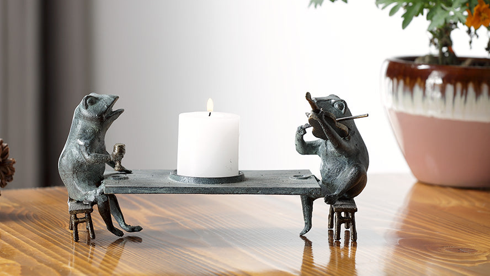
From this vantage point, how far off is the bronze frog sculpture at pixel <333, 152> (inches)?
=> around 46.9in
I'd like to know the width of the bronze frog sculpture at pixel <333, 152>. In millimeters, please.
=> around 83mm
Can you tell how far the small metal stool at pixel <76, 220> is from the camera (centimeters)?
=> around 116.7cm
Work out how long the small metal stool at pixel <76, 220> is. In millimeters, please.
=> around 51mm
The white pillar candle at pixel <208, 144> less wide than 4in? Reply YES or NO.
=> YES
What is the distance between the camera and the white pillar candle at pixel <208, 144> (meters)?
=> around 1.158m
